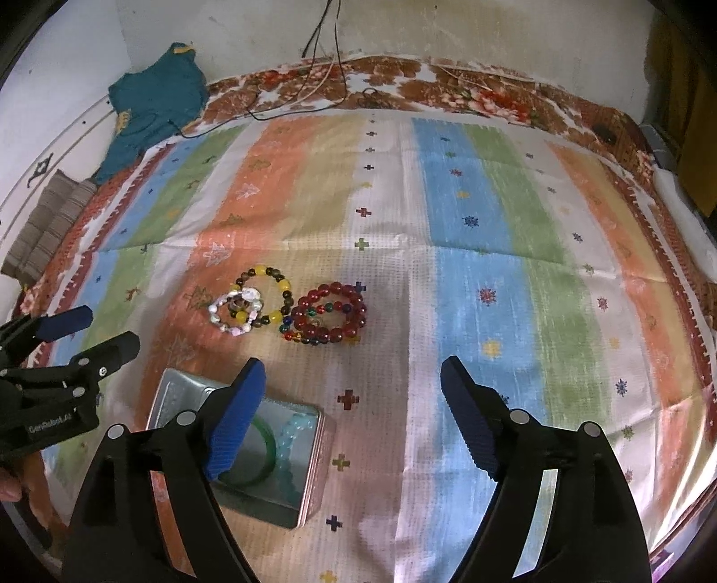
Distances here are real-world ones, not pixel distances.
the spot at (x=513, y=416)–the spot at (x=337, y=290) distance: 0.23 m.
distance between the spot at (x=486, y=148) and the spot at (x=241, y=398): 0.56 m.
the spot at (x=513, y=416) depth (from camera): 0.07 m.
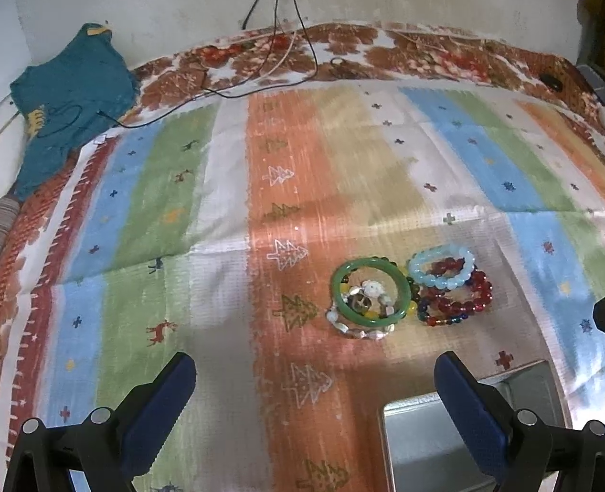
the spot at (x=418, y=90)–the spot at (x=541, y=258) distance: 0.45 m.
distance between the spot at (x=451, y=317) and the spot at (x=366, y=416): 0.12 m.
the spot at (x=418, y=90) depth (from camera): 0.55 m.
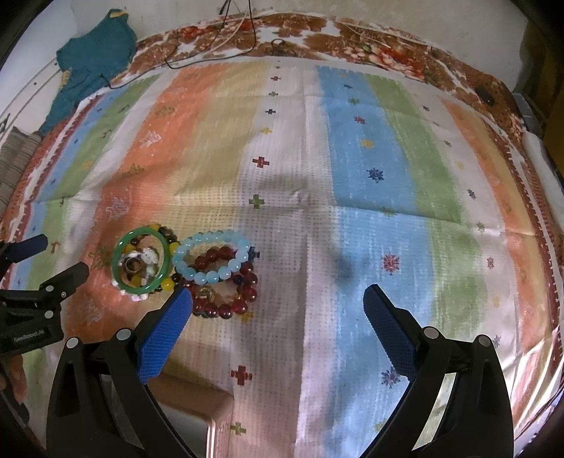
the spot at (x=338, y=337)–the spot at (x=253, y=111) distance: 0.32 m.
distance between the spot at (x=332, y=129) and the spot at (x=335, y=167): 0.08 m.
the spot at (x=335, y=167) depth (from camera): 0.25 m.
